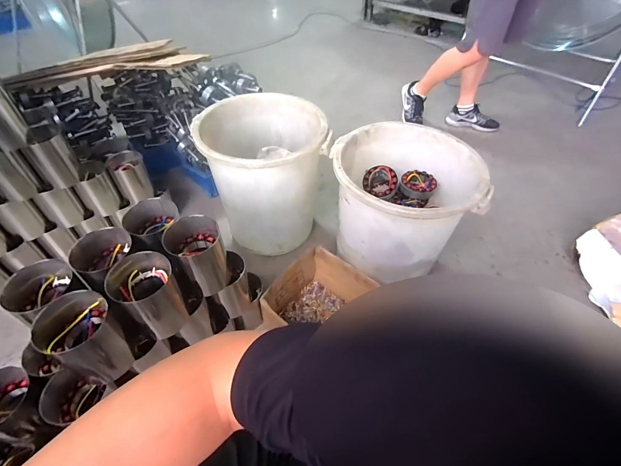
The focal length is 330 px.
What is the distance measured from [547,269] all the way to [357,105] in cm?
130.7

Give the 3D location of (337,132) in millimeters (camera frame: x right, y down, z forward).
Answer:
(164, -606, 1995)

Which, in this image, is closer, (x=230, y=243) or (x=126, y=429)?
(x=126, y=429)

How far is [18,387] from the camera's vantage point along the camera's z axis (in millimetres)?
723

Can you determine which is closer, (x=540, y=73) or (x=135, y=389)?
(x=135, y=389)

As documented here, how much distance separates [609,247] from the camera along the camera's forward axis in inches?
46.63

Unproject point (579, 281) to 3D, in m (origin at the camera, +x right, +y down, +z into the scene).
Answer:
(0.945, 0.170, 1.164)

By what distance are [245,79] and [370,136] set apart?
61.7 centimetres

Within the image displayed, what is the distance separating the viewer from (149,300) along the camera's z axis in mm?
675

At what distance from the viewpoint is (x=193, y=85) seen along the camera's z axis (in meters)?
1.260

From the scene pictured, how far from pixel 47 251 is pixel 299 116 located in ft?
3.309

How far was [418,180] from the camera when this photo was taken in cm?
109.3

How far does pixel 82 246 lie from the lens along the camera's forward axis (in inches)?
28.39

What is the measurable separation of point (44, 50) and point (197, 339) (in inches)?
81.36

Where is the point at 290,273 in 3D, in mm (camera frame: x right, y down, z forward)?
(-64, 132, 1076)

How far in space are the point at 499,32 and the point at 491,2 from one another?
0.135 meters

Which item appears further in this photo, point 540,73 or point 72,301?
point 540,73

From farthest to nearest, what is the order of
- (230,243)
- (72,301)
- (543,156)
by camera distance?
1. (543,156)
2. (230,243)
3. (72,301)

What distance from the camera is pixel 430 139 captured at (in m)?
1.029

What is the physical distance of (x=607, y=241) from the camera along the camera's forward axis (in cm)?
119.5

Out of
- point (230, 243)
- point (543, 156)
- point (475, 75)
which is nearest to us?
point (230, 243)

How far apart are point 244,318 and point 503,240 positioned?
44.29 inches

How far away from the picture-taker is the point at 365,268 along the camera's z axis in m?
1.042
